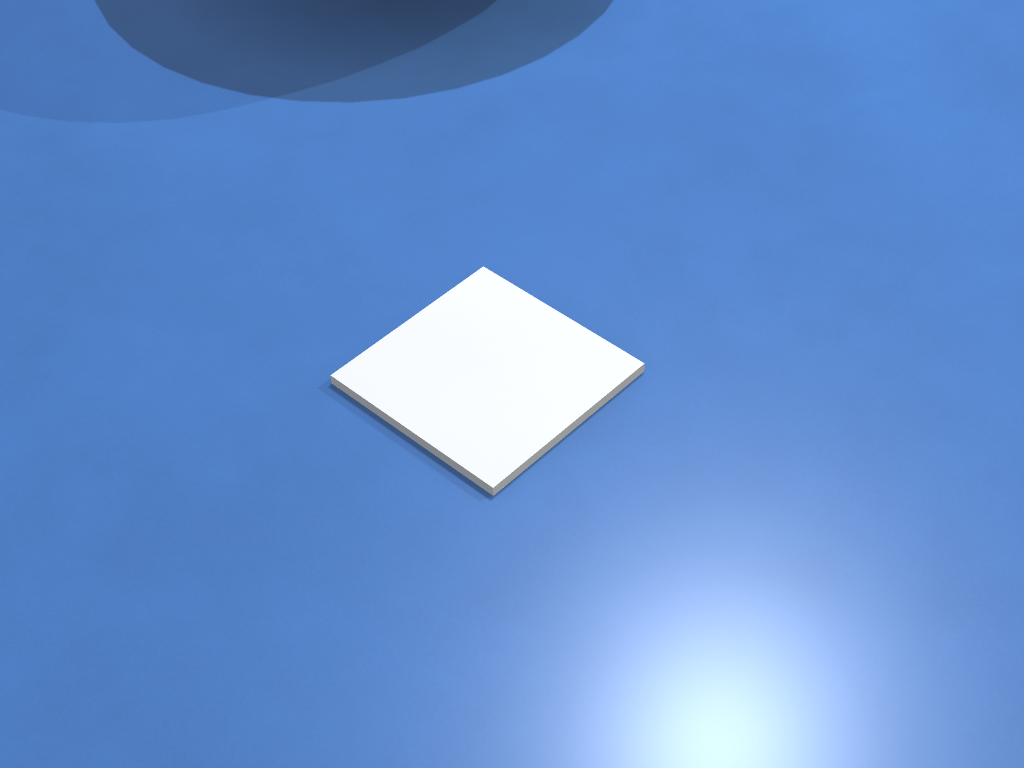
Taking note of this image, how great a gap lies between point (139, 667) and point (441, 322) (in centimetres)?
13.1

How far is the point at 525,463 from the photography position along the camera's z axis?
40.6 cm

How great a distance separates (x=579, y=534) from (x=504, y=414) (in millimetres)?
43

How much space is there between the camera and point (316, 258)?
0.467 metres

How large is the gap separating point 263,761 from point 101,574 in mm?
69

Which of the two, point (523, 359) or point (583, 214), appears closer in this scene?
point (523, 359)

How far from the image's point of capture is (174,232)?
47.7cm

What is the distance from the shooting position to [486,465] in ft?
1.327

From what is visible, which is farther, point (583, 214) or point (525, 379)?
point (583, 214)

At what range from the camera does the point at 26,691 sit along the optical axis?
0.361m

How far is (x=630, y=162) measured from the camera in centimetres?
49.8

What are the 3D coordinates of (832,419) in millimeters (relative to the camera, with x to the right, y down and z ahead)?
(85, 9, 419)

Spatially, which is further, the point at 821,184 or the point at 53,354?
the point at 821,184

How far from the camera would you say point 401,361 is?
16.99 inches

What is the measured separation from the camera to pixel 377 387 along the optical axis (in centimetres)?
42.5

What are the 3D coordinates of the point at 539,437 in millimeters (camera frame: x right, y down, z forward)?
(7, 14, 411)

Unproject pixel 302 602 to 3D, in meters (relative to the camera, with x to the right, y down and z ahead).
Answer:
(-0.050, 0.052, 0.378)

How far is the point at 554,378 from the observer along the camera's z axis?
0.426 m

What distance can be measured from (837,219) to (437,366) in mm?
135

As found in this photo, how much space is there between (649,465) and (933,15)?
0.240 m

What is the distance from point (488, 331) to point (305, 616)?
0.104m
